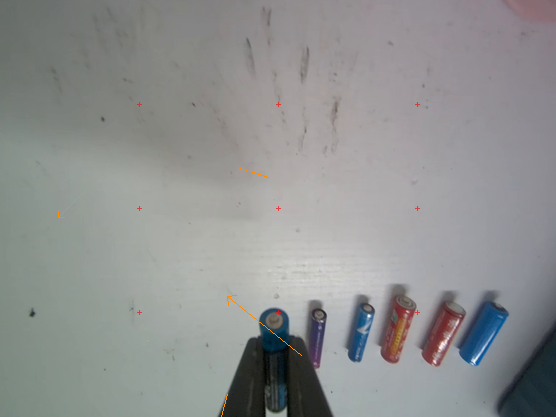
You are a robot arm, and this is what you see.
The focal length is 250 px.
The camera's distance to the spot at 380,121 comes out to 128 millimetres.
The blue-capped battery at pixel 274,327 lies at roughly 79 millimetres from the camera.
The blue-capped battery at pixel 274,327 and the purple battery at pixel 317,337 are 100 millimetres apart.
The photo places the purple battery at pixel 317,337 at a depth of 165 millimetres.
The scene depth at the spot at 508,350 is 212 millimetres.
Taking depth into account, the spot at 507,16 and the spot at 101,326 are 268 millimetres apart.
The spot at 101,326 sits 152 millimetres from the camera.
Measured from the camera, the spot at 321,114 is 124 millimetres away.
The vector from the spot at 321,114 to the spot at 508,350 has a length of 254 millimetres.
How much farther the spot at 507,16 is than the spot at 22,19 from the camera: 20 millimetres.
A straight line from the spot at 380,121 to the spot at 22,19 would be 158 millimetres long.
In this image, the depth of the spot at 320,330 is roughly 163 millimetres.
